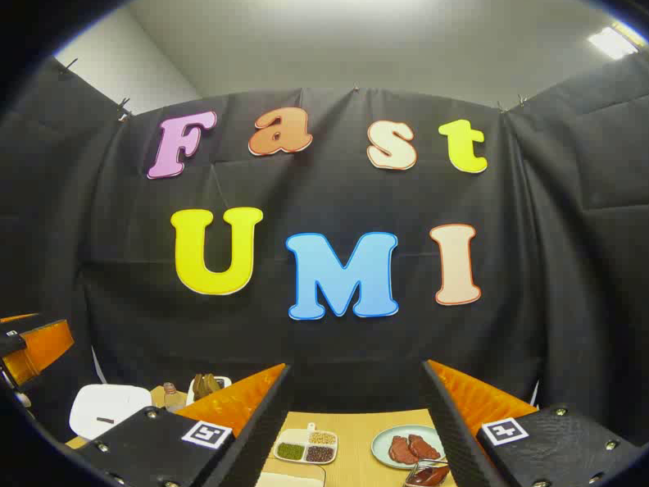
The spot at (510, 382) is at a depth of 0.673m.
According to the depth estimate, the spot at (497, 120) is 0.974m from the camera.
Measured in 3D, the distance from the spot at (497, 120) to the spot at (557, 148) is 0.402m.
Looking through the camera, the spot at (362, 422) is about 0.629m away.
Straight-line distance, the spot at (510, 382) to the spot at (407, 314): 0.547m.
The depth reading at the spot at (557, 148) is 0.677m.
